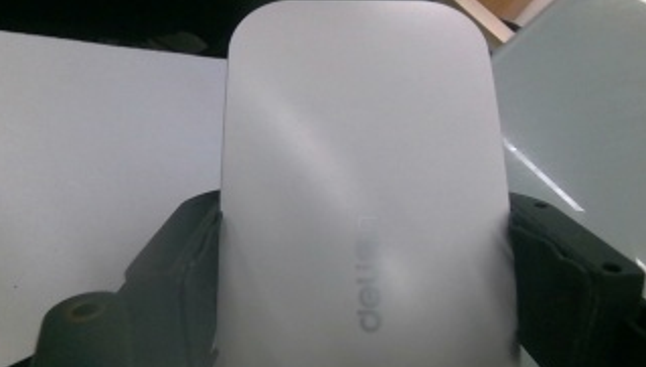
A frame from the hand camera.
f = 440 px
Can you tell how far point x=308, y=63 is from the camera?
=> It's 98 millimetres away.
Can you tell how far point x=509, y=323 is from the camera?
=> It's 84 millimetres away.
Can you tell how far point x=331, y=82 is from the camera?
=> It's 96 millimetres away.
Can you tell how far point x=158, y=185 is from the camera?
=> It's 302 millimetres away.
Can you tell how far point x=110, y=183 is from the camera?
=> It's 280 millimetres away.
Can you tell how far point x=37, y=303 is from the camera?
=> It's 206 millimetres away.
